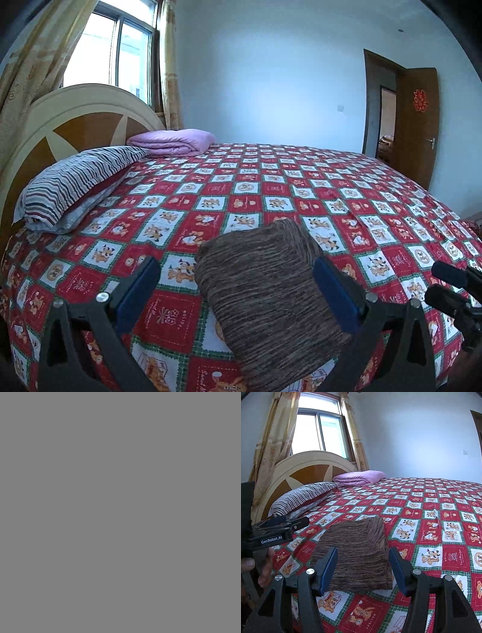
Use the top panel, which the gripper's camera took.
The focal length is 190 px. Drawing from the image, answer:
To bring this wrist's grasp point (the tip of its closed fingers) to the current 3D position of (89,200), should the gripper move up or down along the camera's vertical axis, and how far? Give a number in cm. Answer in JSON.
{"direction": "up", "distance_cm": 4.6}

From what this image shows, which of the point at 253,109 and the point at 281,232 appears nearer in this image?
the point at 281,232

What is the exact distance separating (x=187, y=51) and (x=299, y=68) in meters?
1.267

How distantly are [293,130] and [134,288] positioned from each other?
2188 mm

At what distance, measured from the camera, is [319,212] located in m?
0.437

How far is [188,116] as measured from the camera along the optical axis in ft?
5.574

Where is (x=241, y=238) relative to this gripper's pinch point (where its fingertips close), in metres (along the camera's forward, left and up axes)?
(0.150, -0.008, -0.019)

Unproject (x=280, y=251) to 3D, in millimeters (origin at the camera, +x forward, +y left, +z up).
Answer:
(266, -66, -72)

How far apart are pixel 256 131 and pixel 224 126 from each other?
36.1 centimetres

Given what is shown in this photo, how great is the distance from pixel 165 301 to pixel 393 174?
1203mm

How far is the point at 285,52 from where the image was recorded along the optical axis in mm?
1507

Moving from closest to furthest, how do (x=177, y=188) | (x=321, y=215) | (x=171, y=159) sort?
(x=321, y=215), (x=177, y=188), (x=171, y=159)

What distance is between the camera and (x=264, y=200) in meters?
0.478

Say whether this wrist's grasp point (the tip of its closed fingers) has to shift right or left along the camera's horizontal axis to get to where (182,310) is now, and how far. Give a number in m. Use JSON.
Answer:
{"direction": "left", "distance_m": 0.069}

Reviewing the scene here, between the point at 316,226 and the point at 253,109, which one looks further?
the point at 253,109

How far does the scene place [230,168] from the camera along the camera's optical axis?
2.435 feet

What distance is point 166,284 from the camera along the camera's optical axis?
238mm

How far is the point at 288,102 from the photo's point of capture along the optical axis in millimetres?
1792

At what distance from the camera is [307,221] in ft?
1.305

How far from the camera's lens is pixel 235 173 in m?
0.663

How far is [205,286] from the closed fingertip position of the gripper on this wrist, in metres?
0.112

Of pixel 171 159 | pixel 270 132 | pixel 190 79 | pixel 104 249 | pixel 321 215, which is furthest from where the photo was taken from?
pixel 270 132

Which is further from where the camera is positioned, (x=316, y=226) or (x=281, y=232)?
(x=316, y=226)

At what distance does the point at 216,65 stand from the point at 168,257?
1990 mm

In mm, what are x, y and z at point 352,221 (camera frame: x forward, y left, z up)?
(393, -291, -43)

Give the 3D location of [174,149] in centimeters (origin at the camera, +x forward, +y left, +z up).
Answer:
(90.3, 33.1, 28.6)

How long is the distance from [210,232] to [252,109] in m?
1.806
